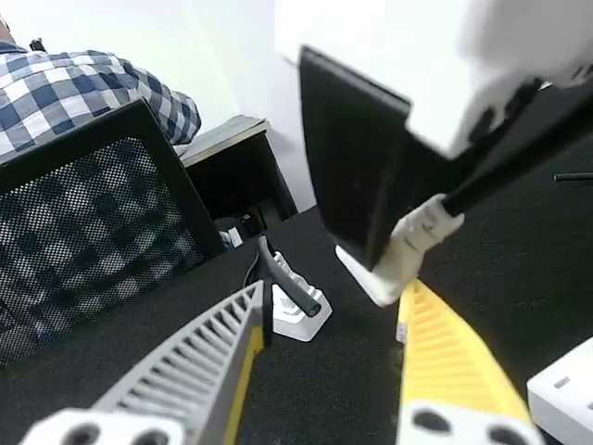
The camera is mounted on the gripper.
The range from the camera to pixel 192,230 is 0.599 metres.
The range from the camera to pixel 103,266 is 0.569 metres.
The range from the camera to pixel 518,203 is 0.308 metres.
